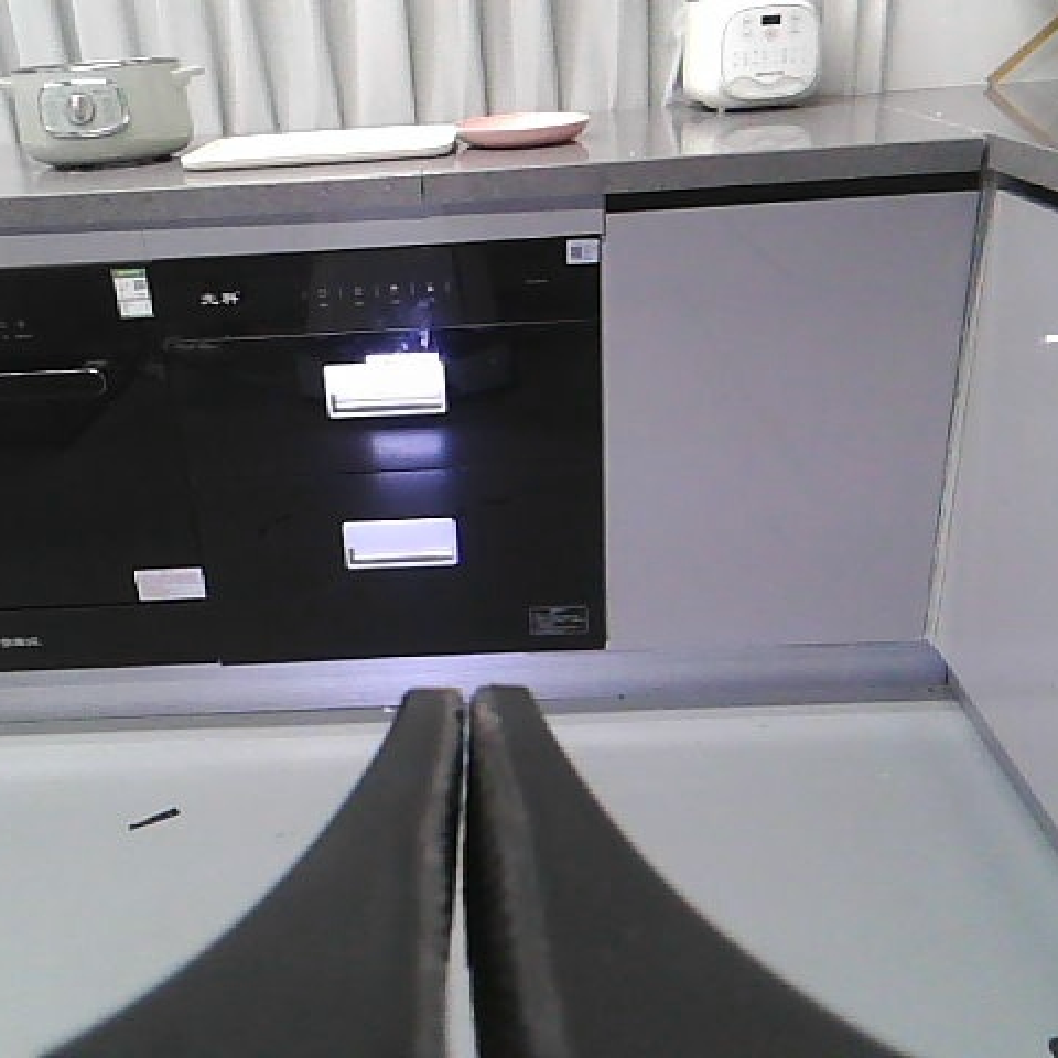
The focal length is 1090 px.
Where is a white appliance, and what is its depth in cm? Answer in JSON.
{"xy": [750, 54], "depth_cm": 168.3}
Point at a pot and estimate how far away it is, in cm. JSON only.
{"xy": [109, 111], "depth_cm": 151.5}
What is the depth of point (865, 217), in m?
1.370
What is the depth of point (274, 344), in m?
1.455
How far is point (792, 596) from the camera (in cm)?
159.9
